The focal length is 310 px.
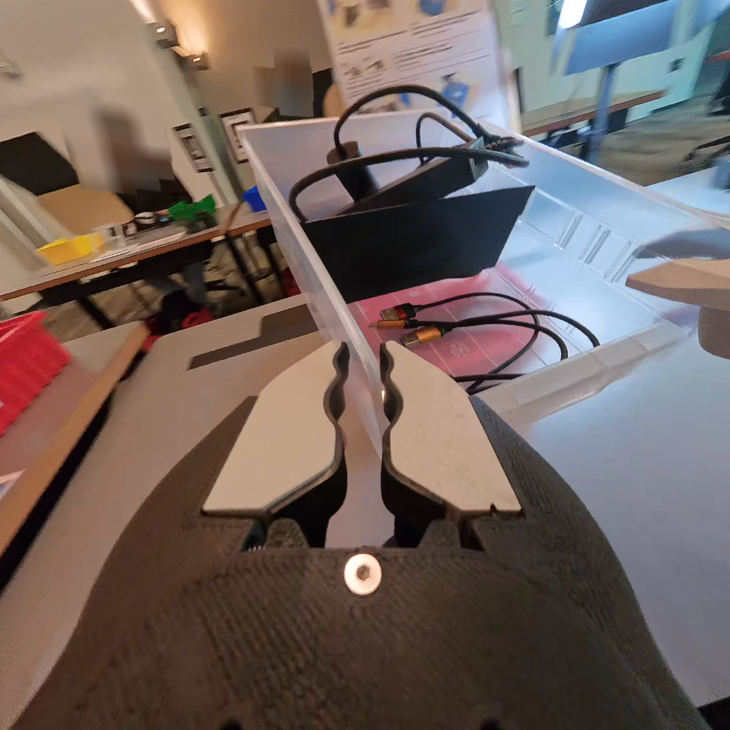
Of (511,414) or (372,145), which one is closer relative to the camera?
(511,414)

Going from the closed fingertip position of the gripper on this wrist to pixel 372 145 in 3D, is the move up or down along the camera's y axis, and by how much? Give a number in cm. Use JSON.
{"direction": "up", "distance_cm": 20.9}

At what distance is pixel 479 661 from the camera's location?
0.041m

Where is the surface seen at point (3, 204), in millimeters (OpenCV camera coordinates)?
(-4237, -1877, 3587)

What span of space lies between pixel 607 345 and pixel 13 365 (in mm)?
815

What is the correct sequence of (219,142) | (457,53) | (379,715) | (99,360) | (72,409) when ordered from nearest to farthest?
(379,715) → (72,409) → (457,53) → (99,360) → (219,142)

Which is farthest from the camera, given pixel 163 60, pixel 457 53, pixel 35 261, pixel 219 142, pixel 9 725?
pixel 219 142

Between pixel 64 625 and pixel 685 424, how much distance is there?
651 millimetres

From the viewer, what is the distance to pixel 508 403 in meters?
0.157

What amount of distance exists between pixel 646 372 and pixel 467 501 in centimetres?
44.2

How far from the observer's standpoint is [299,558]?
5.2 centimetres

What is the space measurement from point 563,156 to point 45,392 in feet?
2.709

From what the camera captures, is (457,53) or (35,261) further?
(35,261)

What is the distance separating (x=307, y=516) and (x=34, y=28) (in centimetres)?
536.1

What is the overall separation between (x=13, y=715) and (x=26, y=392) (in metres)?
0.470

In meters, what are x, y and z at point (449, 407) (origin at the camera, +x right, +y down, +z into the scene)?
(0.025, 0.013, 0.090)

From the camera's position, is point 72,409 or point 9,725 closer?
point 9,725

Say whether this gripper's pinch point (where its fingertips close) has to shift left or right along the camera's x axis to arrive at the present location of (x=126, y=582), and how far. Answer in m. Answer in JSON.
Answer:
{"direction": "left", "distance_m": 0.040}

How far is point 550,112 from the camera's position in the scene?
1911 millimetres

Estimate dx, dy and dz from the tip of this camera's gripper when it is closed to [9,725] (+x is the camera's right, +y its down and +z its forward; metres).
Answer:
(-0.291, 0.304, 0.106)

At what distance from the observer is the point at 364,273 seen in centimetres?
24.1

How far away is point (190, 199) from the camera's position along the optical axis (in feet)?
7.178

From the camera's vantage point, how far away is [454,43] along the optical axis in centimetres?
53.1

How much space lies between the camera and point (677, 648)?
20.3 cm

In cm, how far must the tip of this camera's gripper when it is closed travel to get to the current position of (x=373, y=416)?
3.6

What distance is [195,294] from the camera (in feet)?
7.381

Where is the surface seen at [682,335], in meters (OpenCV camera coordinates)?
(0.183, -0.017, 0.177)
